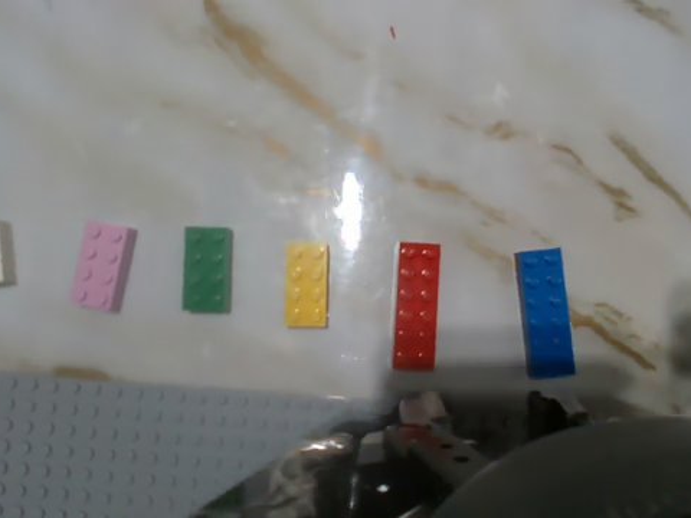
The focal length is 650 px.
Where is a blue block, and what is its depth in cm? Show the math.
Location: (539, 265)
Opposite edges: (537, 250), (552, 377)
Size in pixels = sqrt((552 - 537)**2 + (377 - 250)**2) = 128 px
Real size ~ 4.8 cm
Distance = focal length * real size / size in pixels = 650 * 4.8 / 128 = 24.4 cm
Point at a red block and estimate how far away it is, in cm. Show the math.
Location: (419, 253)
Opposite edges: (413, 368), (419, 243)
Size in pixels = sqrt((419 - 413)**2 + (368 - 243)**2) = 125 px
Real size ~ 4.8 cm
Distance = focal length * real size / size in pixels = 650 * 4.8 / 125 = 25.0 cm
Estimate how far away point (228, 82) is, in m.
0.260
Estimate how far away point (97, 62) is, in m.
0.259
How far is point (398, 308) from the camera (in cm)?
25.1
